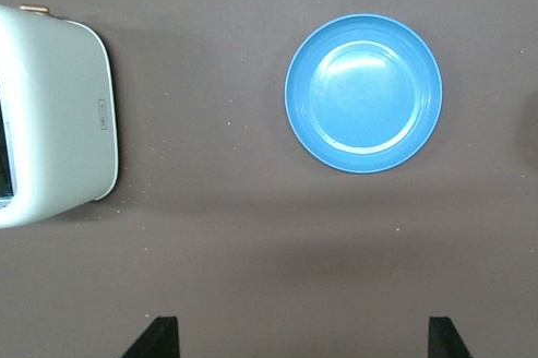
**If you cut the picture in two and binned the half with the white toaster, which half, left or right, did you bin?**
left

**To bring the blue plate at [363, 86] to the middle of the view, should the viewport pan right or left?**
right

